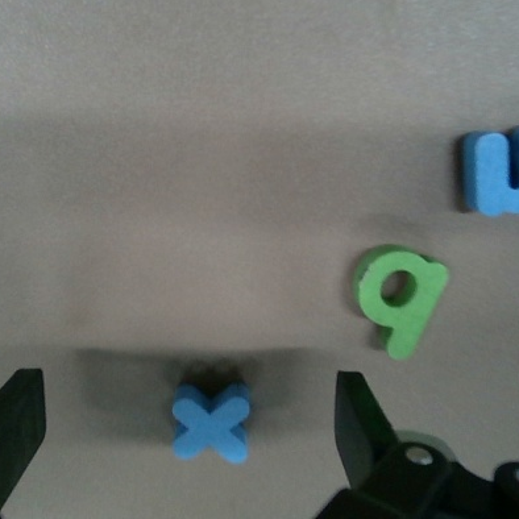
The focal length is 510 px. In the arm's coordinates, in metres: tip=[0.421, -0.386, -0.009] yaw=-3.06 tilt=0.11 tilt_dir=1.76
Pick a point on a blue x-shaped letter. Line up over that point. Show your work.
Blue x-shaped letter: pixel (210, 423)
Where the gripper would land: (189, 401)
Offset right in the image ≈ 0.007 m
Offset up in the image ≈ -0.004 m
Image right, in the arm's axes = (cos(yaw), sin(yaw)) = (cos(-3.06), sin(-3.06)) = (-0.997, -0.082)
Image up, in the arm's axes = (-sin(yaw), cos(yaw)) = (0.082, -0.997)
Move = offset right × image right + offset up × image up = 0.007 × (-0.997, -0.082) + (-0.004) × (0.082, -0.997) = (-0.007, 0.003) m
Goal = tip + move = (0.421, -0.386) + (-0.007, 0.003) = (0.414, -0.383) m
Length of the move = √((-0.007)² + 0.003²) = 0.008 m
Lined up before moving (within 0.02 m)? 0.008 < 0.02, so yes
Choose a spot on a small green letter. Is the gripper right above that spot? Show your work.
Small green letter: pixel (403, 315)
Where the gripper would land: (189, 401)
Offset right in the image ≈ 0.066 m
Offset up in the image ≈ 0.031 m
Image right, in the arm's axes = (cos(yaw), sin(yaw)) = (cos(-3.06), sin(-3.06)) = (-0.997, -0.082)
Image up, in the arm's axes = (-sin(yaw), cos(yaw)) = (0.082, -0.997)
Move = offset right × image right + offset up × image up = 0.066 × (-0.997, -0.082) + 0.031 × (0.082, -0.997) = (-0.063, -0.036) m
Goal = tip + move = (0.421, -0.386) + (-0.063, -0.036) = (0.358, -0.422) m
Length of the move = √((-0.063)² + (-0.036)²) = 0.073 m
Lined up (within 0.02 m)? 0.073 ≥ 0.02, so no
